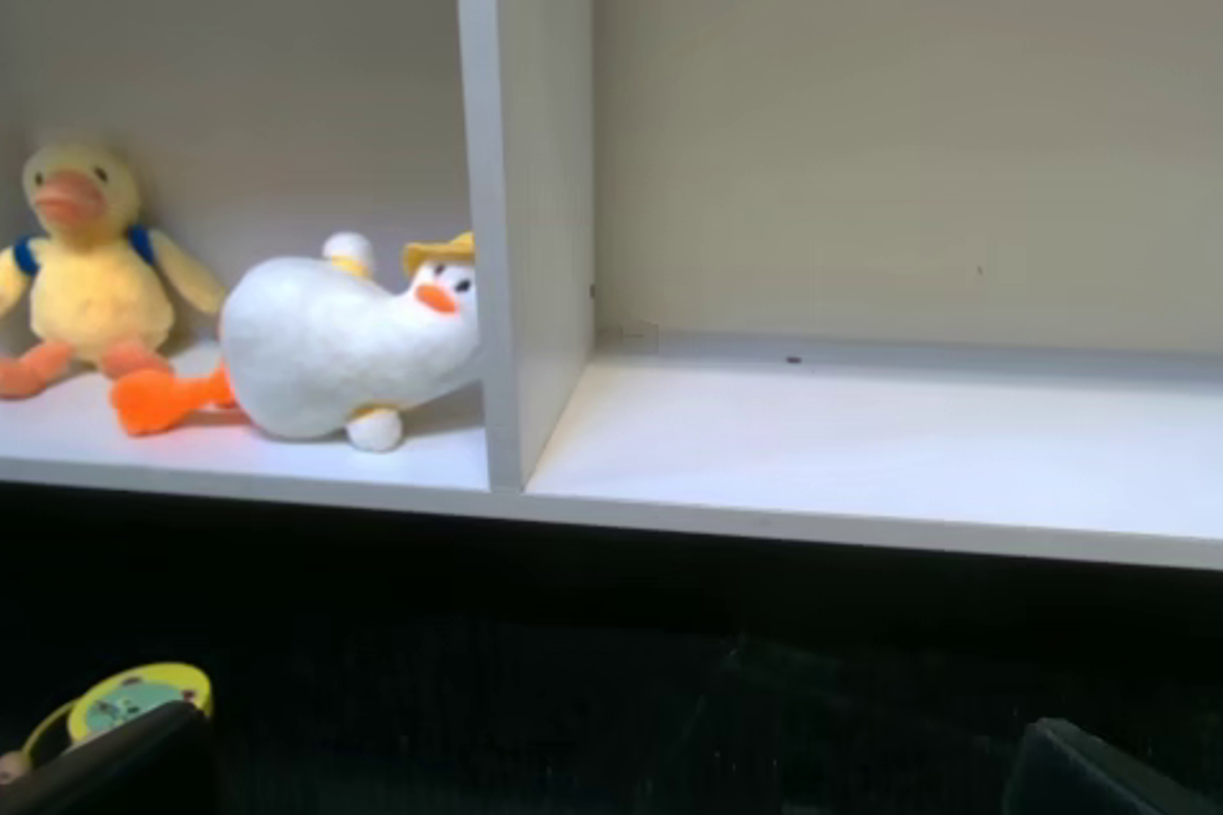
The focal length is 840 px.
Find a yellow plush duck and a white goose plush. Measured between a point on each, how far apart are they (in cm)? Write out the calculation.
Yellow plush duck: pixel (93, 266), depth ≈ 41.7 cm
White goose plush: pixel (343, 353), depth ≈ 33.5 cm
Gap in the image plane ≈ 16.2 cm
Depth gap = 41.7 − 33.5 = 8.2 cm
Straight-line distance = √(gap in the image plane² + depth gap²) = √(16.2² + 8.2²) = 18.2 cm
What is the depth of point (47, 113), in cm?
45.2
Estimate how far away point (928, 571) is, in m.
0.42
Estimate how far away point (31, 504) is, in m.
0.51
